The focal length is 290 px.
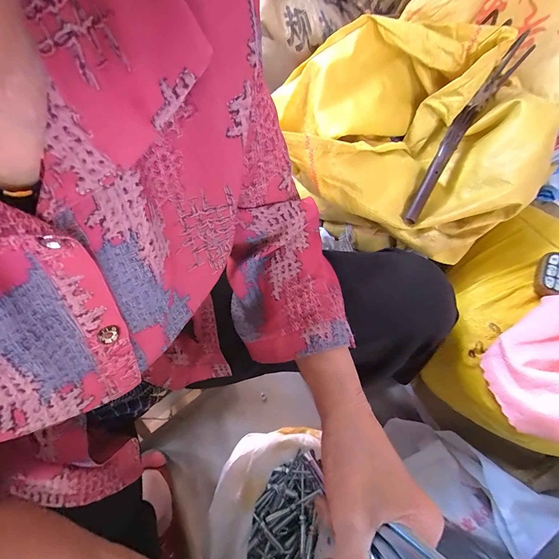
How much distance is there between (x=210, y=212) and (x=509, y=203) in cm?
34.2

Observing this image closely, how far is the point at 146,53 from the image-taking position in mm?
142

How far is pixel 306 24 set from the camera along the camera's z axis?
0.398 meters

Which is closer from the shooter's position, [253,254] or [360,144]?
[253,254]

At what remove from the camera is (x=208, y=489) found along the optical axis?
2.061 feet

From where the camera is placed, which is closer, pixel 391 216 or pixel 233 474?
pixel 391 216

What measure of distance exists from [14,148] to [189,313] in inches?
6.54

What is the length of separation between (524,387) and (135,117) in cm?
43.8

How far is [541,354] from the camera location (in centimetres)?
33.5

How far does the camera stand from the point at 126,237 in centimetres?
19.1

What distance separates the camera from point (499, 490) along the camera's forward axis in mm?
377

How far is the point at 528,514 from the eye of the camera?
1.175 ft

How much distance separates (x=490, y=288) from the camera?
1.306 ft

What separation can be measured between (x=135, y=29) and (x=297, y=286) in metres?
0.208

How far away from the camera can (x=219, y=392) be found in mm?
689

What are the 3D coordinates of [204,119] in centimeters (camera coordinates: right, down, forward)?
(-4.9, -10.5, 19.0)

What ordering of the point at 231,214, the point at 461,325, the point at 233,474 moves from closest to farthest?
the point at 231,214 → the point at 461,325 → the point at 233,474

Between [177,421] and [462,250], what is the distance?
0.662 metres

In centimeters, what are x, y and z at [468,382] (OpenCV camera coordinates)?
(24.2, 13.1, 37.1)

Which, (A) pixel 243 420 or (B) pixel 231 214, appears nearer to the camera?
(B) pixel 231 214

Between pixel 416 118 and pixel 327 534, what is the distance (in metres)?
0.470

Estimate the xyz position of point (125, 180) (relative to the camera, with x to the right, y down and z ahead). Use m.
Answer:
(-0.089, -0.057, 0.168)

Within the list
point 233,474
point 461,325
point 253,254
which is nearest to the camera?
point 253,254
